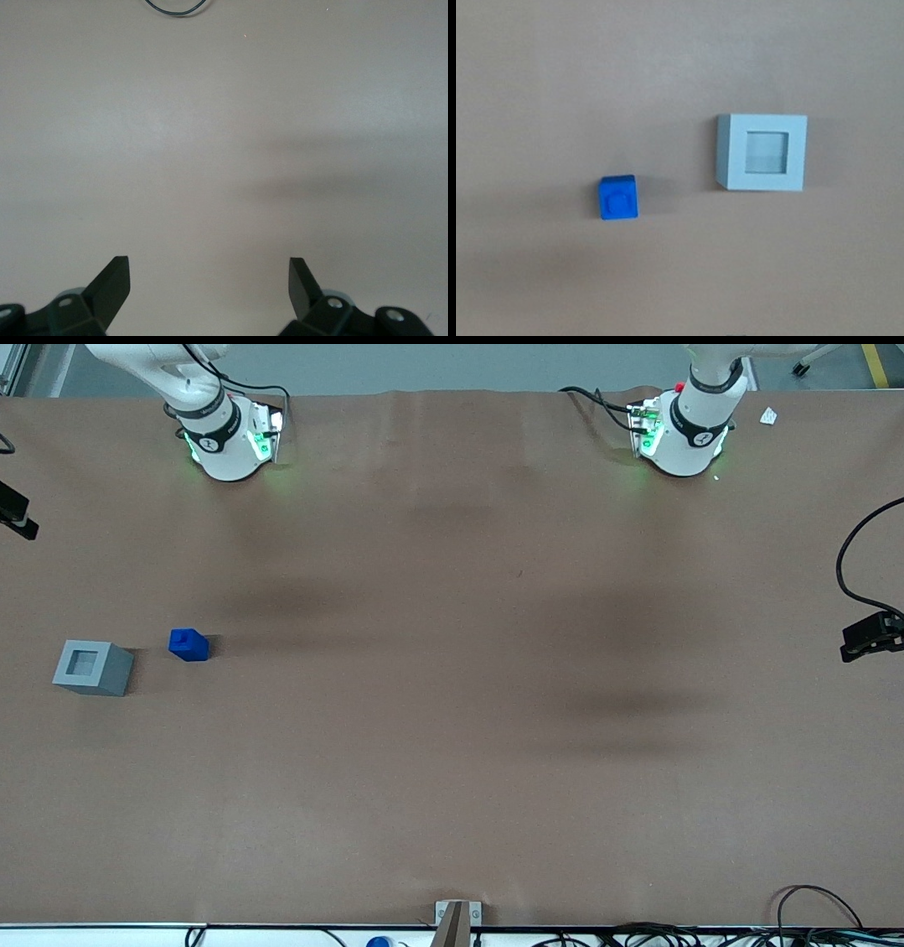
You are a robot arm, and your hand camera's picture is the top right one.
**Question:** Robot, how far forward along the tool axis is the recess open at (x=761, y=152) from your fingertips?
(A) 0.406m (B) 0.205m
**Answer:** A

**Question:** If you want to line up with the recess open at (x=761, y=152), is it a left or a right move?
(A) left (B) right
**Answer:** B

